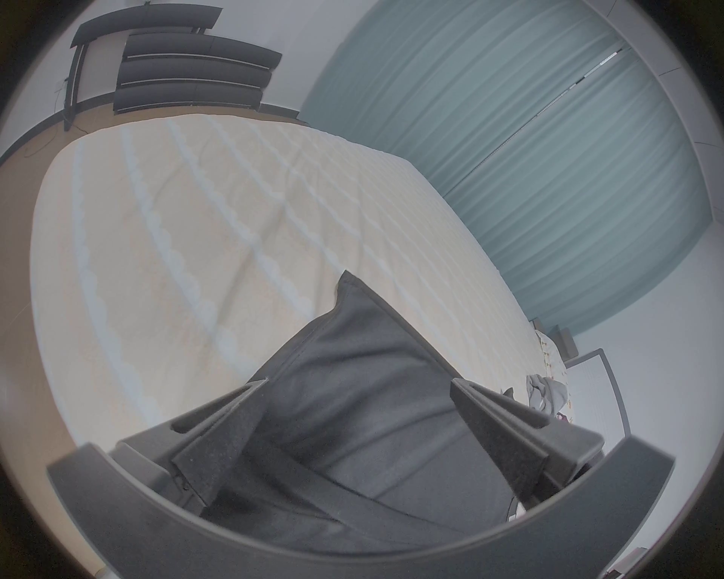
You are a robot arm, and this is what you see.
Is point (291, 310) farther from the camera than point (296, 441)? (yes/no)
yes
what depth is point (360, 437) at
Give it in m. A rough figure will do. Just the number.
0.15
Which of point (331, 181) and point (334, 270) is at the greater distance from the camera?
point (331, 181)
